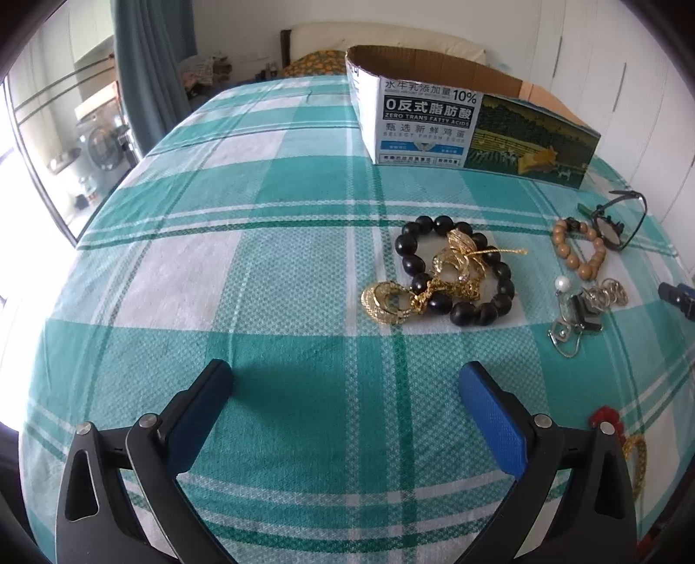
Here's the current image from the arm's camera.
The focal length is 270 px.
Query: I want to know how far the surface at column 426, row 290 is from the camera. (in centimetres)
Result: 12.4 cm, roughly.
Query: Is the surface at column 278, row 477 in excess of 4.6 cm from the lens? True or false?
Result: true
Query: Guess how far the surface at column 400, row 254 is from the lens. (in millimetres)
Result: Depth: 145 mm.
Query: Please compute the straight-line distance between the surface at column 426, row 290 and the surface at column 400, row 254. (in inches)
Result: They're about 1.2 in apart.
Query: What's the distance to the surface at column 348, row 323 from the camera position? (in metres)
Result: Approximately 0.125 m.
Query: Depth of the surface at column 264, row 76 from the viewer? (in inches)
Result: Roughly 67.2 in.
